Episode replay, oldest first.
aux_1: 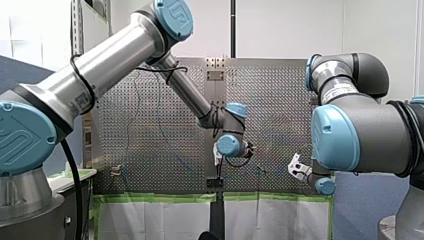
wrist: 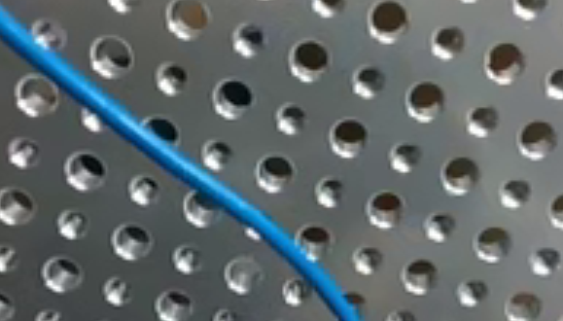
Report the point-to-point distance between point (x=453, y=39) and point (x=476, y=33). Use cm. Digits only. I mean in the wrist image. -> 0.8
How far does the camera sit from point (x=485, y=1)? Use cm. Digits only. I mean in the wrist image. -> 19.8
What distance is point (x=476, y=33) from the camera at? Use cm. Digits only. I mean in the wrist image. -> 20.0
